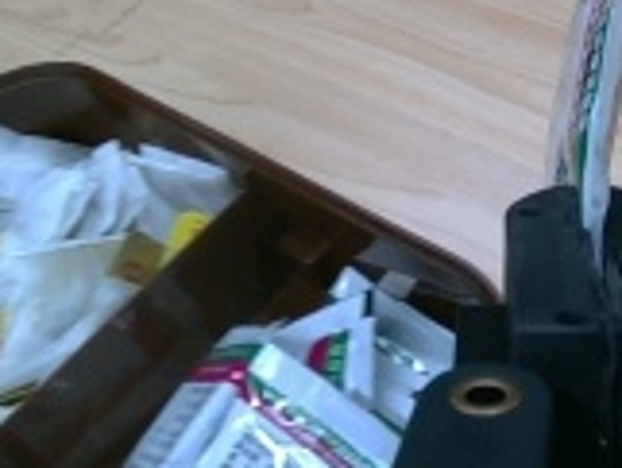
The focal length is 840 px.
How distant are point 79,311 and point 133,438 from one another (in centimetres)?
4.4

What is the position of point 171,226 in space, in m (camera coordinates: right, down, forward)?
(-0.046, -0.003, 0.309)

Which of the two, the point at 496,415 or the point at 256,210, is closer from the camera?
the point at 496,415

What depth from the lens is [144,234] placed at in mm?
293

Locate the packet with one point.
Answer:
[608,25]

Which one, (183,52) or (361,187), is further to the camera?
(183,52)

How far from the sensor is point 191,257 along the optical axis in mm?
281

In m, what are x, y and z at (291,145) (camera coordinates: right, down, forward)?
(-0.007, -0.038, 0.370)

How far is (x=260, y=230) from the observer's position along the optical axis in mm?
298

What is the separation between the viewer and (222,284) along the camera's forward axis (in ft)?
0.969

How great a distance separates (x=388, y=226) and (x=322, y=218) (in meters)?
0.034

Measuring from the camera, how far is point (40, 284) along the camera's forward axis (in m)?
0.291

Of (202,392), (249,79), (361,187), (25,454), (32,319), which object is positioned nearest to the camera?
(202,392)

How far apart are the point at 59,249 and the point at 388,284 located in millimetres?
103

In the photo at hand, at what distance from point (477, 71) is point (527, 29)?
0.033m

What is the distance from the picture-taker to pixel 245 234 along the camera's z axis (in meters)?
0.294

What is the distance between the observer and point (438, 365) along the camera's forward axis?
0.250 m

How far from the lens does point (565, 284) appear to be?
84 millimetres
